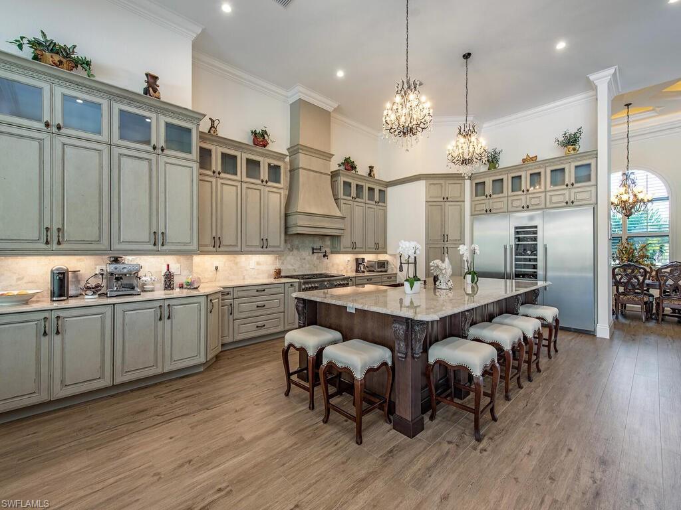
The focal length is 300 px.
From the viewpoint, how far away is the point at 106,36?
11.0ft

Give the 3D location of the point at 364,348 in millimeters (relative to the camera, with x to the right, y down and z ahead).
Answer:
(188, 749, 2420)

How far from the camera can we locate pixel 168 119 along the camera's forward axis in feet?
11.4

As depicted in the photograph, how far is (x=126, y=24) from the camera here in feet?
11.4

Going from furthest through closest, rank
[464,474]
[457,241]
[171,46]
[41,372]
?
[457,241]
[171,46]
[41,372]
[464,474]

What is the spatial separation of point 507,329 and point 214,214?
3.90m

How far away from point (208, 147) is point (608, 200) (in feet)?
20.3

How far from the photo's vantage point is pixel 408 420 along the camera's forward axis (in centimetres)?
229

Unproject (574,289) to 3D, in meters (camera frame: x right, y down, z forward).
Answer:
(3.95, 0.59, 5.12)

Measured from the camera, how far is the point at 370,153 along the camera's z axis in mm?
7348

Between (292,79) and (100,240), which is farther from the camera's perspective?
(292,79)

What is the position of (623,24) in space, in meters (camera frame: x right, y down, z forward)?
(3.51, -2.86, 3.77)

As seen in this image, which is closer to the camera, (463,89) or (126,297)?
(126,297)

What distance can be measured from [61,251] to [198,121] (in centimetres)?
202

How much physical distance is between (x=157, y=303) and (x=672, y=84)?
28.0 feet

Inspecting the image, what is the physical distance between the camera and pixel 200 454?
211 cm

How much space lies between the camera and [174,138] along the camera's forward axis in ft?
11.6

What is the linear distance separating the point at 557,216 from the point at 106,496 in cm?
654

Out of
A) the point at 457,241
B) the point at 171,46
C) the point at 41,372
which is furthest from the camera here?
the point at 457,241

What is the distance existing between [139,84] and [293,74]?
2334 mm

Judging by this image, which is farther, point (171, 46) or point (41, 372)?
point (171, 46)

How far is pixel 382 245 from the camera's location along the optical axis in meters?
7.05

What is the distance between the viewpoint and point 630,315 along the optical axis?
20.9 ft
